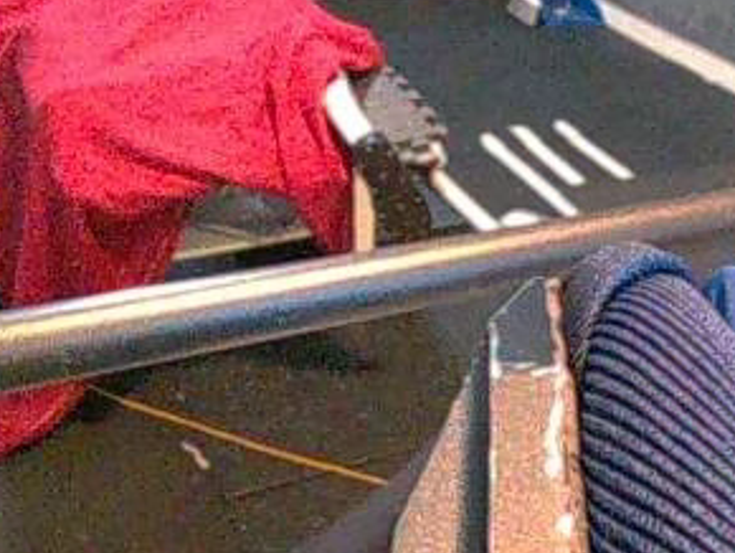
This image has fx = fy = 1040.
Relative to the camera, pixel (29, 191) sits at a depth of 44.8 inches.
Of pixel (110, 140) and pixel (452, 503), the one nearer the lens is pixel (452, 503).
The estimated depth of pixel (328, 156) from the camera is 49.3 inches.
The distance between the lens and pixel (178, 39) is 51.5 inches.
